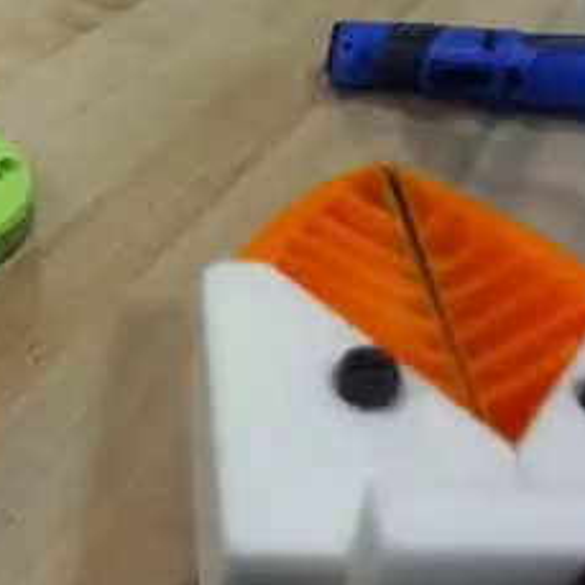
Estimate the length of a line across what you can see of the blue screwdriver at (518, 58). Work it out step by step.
True size ≈ 4.4 cm
Edge pixels: (513, 107), (521, 31)
Size in the image = √((521 − 513)² + (107 − 31)²) = 76 px
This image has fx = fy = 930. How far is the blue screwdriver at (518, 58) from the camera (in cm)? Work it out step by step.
Distance = focal length × true size ÷ size in the image = 930 × 4.4 ÷ 76 = 53.8 cm
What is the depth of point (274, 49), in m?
0.565
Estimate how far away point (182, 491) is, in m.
0.319
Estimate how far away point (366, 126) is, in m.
0.512
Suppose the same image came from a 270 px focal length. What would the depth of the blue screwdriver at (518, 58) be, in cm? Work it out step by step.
Distance = focal length × true size ÷ size in the image = 270 × 4.4 ÷ 76 = 15.6 cm
